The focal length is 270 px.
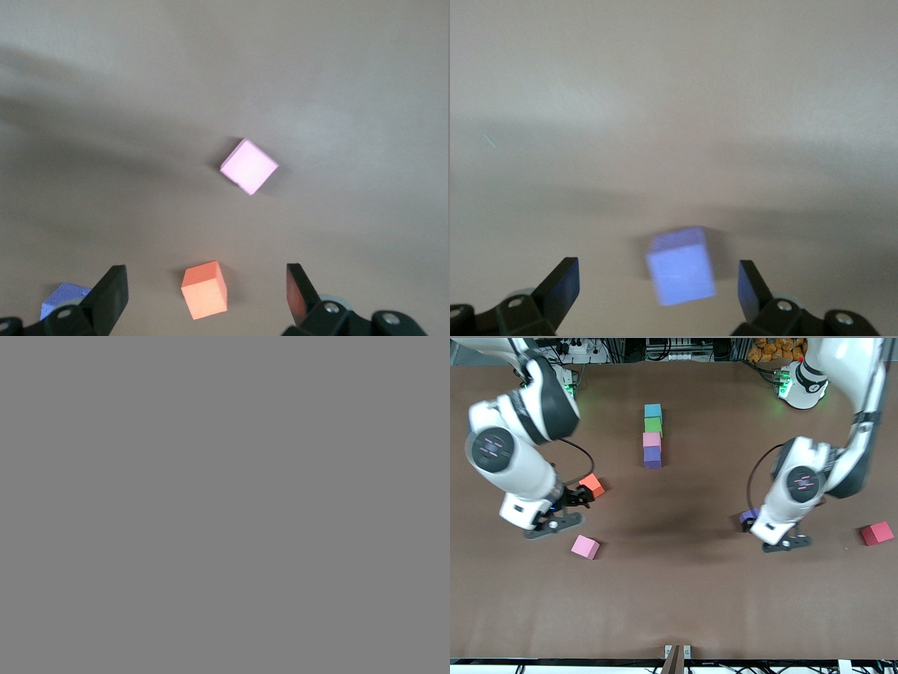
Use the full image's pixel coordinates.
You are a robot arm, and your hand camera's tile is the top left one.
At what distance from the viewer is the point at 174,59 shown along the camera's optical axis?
1.435 feet

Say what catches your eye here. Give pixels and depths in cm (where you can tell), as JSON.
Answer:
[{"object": "orange block", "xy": [204, 289], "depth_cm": 43.5}, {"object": "purple block", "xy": [64, 299]}]

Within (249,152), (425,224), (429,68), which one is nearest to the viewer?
(249,152)

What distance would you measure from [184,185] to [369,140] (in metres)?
0.325

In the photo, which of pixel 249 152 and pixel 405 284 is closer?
pixel 249 152

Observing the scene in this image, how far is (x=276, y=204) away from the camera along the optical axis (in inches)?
18.76

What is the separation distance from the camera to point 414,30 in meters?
0.425

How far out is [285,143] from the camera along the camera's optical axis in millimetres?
459

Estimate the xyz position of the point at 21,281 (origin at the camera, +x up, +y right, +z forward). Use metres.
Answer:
(-0.207, -0.377, 0.495)

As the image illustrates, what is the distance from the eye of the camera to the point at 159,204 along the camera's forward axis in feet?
1.563

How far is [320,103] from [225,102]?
15.7cm

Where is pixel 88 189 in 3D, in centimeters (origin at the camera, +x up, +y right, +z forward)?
(-3.7, -24.0, 47.1)

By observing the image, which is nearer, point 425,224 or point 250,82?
point 250,82

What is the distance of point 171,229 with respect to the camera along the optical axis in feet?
1.587

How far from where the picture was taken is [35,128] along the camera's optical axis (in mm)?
454

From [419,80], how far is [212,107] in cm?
34.2

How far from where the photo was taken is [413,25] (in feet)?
1.389

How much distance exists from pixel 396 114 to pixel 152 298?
0.541 metres
